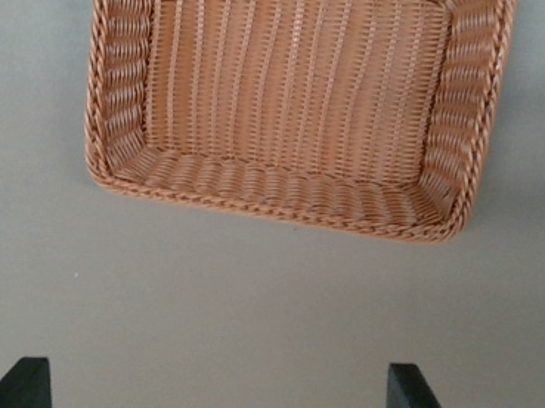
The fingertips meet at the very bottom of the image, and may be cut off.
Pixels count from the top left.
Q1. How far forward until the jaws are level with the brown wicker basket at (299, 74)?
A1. Roughly 38.6 cm

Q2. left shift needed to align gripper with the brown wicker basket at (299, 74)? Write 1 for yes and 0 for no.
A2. 0

